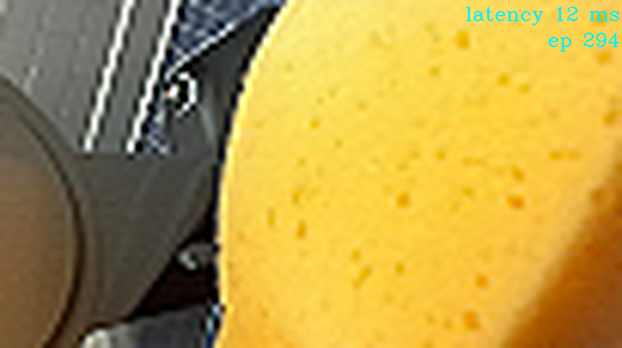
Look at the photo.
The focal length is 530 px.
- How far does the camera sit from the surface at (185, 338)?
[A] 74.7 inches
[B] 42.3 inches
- B
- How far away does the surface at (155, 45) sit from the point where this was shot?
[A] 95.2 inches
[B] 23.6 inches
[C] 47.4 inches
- C
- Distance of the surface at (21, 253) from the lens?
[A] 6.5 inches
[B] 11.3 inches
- A
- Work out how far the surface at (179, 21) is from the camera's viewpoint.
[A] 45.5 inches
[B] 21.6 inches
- A
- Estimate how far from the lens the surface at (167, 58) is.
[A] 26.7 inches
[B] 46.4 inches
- B
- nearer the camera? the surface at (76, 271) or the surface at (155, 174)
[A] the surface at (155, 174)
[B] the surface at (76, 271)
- B
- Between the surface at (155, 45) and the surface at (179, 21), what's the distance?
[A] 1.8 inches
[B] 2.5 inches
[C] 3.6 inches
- C
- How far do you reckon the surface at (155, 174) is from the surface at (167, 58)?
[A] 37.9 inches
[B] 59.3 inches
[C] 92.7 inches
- A
